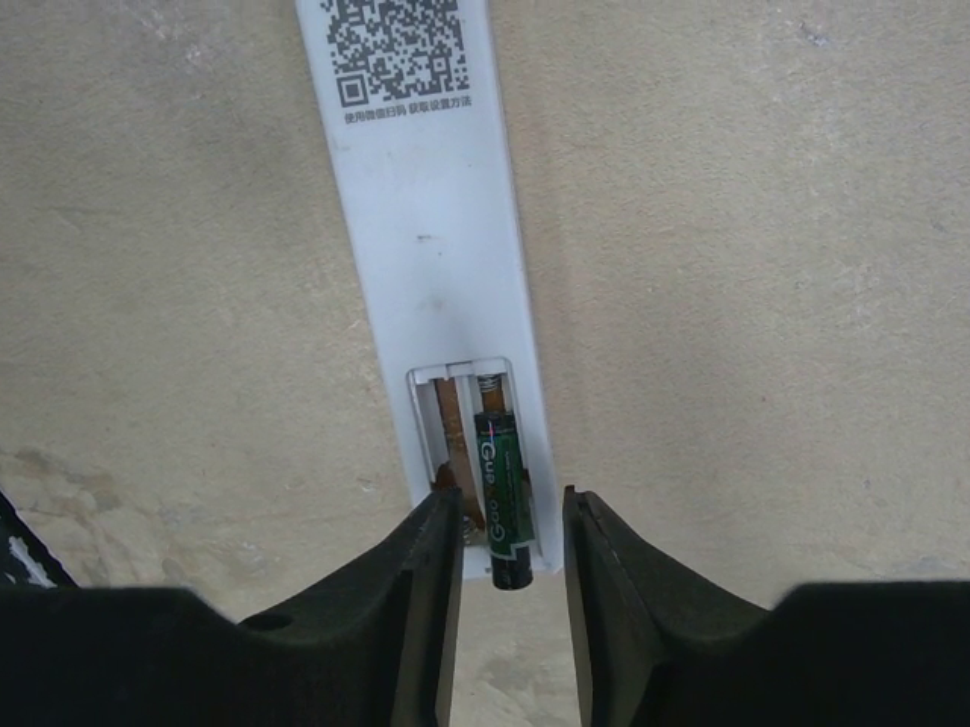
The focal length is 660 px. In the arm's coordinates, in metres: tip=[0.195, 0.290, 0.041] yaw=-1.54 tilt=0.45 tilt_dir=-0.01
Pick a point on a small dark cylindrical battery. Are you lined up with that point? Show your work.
Small dark cylindrical battery: at (508, 523)
Going straight down, the gripper lands at: (514, 472)
Offset right in the picture ≈ -0.001 m
Offset up in the picture ≈ -0.013 m
Picture right, in the arm's axes = (cos(yaw), sin(yaw)) = (cos(-1.54), sin(-1.54)) = (0.031, -1.000)
Picture up, in the arm's axes = (-sin(yaw), cos(yaw)) = (1.000, 0.031)
Move = offset right × picture right + offset up × picture up = -0.001 × (0.031, -1.000) + (-0.013) × (1.000, 0.031) = (-0.013, 0.001) m
Target = tip + move = (0.195, 0.290) + (-0.013, 0.001) = (0.182, 0.291) m
Distance to move = √((-0.013)² + 0.001²) = 0.013 m
Lined up (within 0.02 m)? 0.013 < 0.02, so yes
